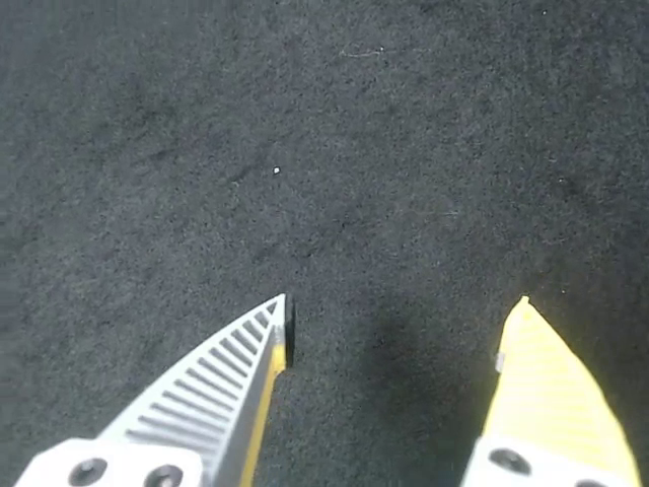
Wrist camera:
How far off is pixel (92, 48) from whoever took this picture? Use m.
0.191 m
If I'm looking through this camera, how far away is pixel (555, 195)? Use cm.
17.2 cm
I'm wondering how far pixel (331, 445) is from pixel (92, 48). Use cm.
18.2 cm
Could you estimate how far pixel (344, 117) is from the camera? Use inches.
7.1 in
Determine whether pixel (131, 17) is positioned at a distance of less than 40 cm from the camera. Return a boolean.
True
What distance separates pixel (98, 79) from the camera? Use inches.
7.4 in
